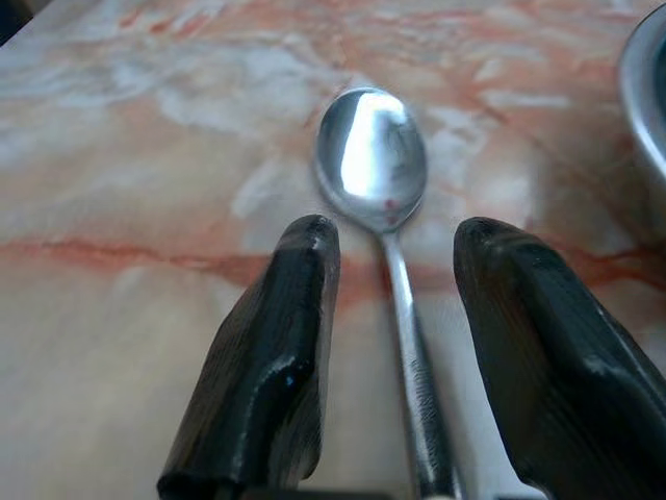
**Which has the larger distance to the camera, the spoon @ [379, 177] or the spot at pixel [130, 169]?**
the spot at pixel [130, 169]

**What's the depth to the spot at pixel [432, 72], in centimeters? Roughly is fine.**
20 cm

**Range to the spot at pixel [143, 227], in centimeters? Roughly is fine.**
15 cm

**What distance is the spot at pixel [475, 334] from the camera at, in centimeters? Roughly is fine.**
10 cm

